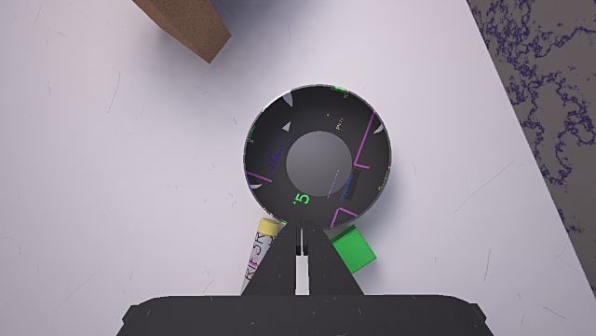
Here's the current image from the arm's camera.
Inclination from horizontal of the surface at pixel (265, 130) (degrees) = 68
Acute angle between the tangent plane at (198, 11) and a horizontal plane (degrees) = 90
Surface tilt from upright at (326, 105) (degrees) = 30
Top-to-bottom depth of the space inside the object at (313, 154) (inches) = 1.6
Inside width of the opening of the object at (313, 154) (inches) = 4.2
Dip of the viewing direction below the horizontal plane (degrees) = 78
